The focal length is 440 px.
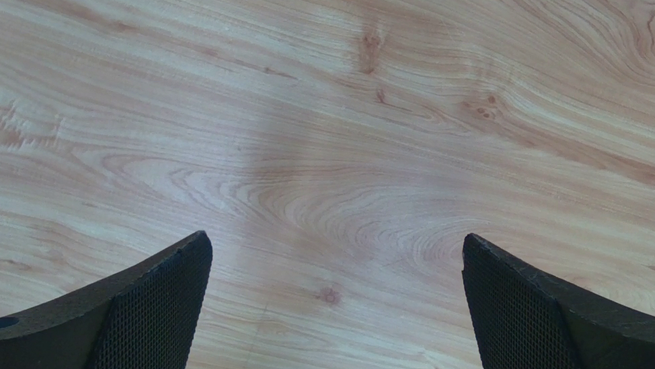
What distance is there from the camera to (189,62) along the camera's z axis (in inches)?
11.00

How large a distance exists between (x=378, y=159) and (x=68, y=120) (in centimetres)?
20.0

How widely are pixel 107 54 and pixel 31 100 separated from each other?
55mm

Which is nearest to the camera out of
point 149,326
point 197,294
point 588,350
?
point 588,350

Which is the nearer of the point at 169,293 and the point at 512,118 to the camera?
the point at 169,293

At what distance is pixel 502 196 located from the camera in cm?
31.0

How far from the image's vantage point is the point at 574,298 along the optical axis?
8.9cm

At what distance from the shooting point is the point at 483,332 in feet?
0.414

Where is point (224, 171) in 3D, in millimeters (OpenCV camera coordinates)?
(-67, -9, 290)

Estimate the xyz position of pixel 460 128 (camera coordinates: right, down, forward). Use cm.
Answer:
(9.2, -3.8, 30.1)

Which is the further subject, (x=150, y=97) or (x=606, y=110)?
(x=606, y=110)

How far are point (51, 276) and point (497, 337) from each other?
0.285m

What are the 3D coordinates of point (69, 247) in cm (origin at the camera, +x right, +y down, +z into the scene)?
(-16.8, 4.1, 28.6)

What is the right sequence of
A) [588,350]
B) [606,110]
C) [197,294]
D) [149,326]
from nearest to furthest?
[588,350]
[149,326]
[197,294]
[606,110]

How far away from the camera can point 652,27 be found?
0.306m

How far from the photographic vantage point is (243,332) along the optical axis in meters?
0.304

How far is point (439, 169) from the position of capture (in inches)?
11.94

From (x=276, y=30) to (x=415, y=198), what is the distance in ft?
0.477

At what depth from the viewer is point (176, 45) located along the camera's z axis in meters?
0.277

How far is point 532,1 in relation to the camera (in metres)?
0.295

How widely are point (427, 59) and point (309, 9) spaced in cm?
8.4

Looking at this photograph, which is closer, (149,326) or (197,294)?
(149,326)
